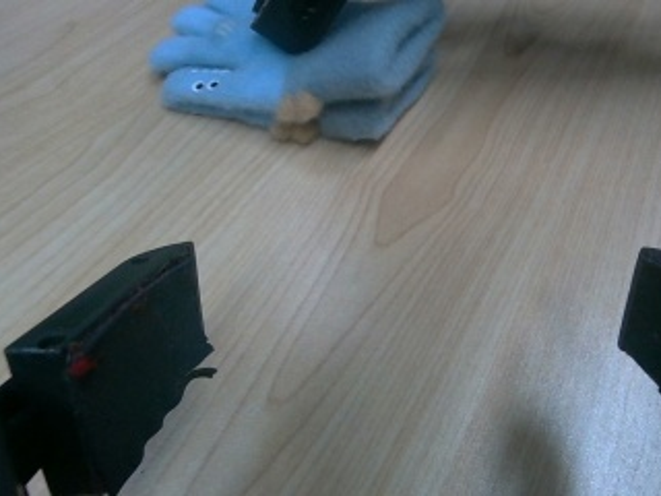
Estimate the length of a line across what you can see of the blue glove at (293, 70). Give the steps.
Physical size ≈ 12.7 cm
Endpoints: (155, 70), (430, 70)
Size in pixels = 430 − 155 = 275 px
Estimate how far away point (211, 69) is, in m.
0.20
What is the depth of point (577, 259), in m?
0.14
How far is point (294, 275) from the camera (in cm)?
14.2
